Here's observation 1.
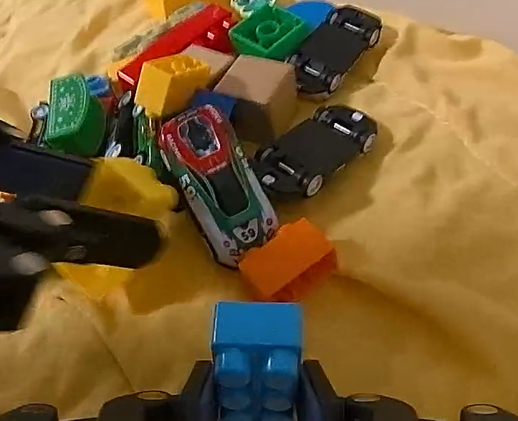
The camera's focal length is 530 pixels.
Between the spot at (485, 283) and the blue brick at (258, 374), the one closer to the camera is the blue brick at (258, 374).
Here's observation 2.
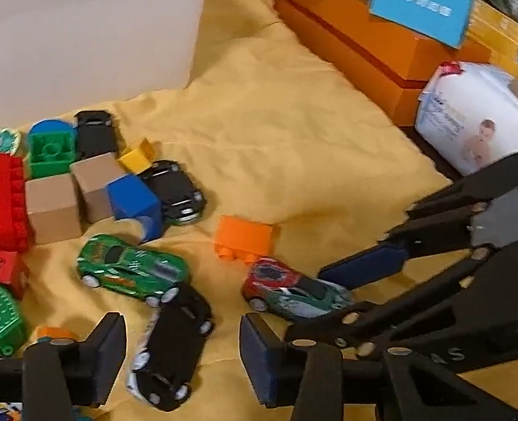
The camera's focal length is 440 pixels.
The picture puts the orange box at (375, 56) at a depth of 16.7 inches.
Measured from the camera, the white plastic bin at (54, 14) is 10.2 inches away.
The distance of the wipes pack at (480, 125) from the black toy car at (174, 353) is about 12.8 inches.
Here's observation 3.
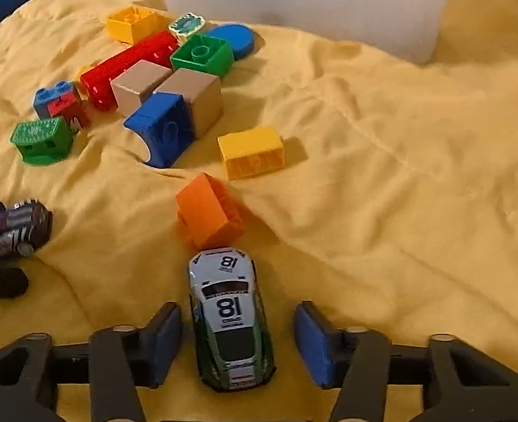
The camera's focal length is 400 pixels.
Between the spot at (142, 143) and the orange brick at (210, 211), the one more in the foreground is the orange brick at (210, 211).
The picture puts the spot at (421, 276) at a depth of 6.4 inches.
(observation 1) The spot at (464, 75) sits 10.1 inches from the camera.
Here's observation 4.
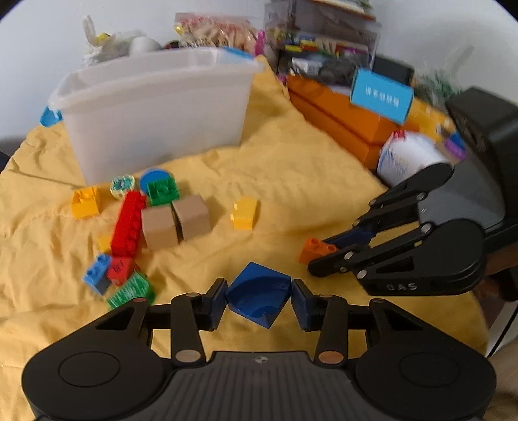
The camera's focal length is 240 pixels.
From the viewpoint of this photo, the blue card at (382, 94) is 11.6 inches away.
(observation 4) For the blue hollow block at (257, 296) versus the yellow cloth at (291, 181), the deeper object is the yellow cloth.
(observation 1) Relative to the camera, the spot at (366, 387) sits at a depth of 6.6 inches.
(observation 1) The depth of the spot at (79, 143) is 8.9 inches.
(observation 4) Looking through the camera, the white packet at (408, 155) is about 11.9 inches away.
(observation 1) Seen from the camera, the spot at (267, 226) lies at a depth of 7.9 inches.
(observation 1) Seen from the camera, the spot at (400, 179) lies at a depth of 8.7 inches.
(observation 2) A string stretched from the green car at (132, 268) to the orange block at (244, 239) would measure 2.6 inches.
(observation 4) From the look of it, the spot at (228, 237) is 9.0 inches from the camera.
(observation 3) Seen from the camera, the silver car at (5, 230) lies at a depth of 6.6 inches.
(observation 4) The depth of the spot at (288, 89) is 20.3 inches.
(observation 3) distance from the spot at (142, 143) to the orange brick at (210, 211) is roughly 3.2 inches
